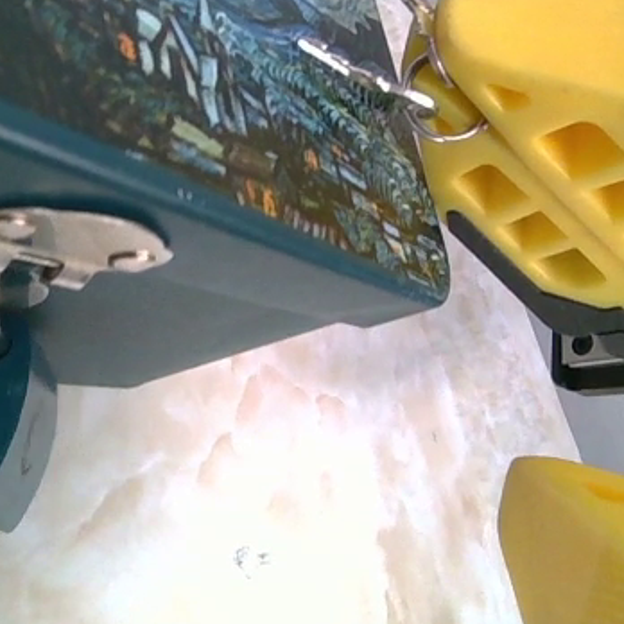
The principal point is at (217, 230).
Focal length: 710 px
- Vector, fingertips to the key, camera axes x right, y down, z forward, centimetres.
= (2.1, -6.1, 2.0)
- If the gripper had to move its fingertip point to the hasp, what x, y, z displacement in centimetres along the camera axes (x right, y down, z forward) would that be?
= (-1.8, -3.3, -2.7)
